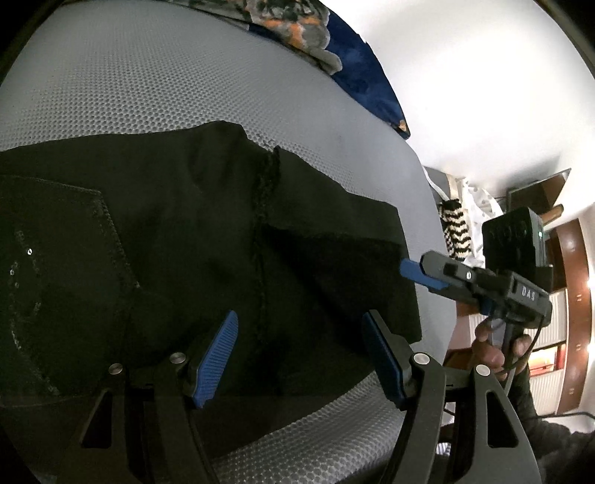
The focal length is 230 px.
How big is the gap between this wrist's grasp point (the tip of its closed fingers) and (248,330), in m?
0.044

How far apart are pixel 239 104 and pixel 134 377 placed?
250 millimetres

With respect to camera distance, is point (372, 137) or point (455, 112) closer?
point (372, 137)

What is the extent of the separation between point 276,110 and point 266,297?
21.9 cm

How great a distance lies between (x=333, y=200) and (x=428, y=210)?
1.558 ft

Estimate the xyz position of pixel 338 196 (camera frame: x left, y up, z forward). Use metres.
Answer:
(-0.044, 0.059, 0.236)

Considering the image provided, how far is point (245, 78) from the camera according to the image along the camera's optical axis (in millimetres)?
221

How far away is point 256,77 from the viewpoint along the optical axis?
0.234 metres

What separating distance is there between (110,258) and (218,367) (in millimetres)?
90

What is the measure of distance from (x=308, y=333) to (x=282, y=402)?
0.061 metres

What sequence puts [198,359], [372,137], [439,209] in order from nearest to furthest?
[198,359]
[372,137]
[439,209]

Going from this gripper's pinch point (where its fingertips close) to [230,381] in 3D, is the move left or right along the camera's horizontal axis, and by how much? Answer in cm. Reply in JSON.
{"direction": "left", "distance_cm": 4.4}

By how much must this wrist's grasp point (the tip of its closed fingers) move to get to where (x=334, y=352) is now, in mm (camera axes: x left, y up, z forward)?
(-33, -53, 56)

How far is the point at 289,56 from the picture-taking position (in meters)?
0.309

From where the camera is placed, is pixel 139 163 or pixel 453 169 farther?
pixel 453 169

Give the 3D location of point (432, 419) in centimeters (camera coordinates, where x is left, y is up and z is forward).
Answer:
(-3.9, -4.8, 4.4)

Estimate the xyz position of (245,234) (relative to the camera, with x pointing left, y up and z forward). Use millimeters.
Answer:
(39, 13, 170)

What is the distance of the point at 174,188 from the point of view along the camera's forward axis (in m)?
0.139

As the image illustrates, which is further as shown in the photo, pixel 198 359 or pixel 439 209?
pixel 439 209

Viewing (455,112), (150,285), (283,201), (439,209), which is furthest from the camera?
(439,209)

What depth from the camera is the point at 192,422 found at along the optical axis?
0.047m

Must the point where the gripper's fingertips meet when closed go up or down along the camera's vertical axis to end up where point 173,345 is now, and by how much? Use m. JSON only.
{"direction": "down", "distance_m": 0.021}

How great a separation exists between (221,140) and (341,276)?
0.150 m

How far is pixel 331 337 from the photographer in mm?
189

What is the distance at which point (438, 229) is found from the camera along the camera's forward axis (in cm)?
58.7

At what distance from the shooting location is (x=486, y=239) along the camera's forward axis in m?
0.205

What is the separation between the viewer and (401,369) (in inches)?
2.69
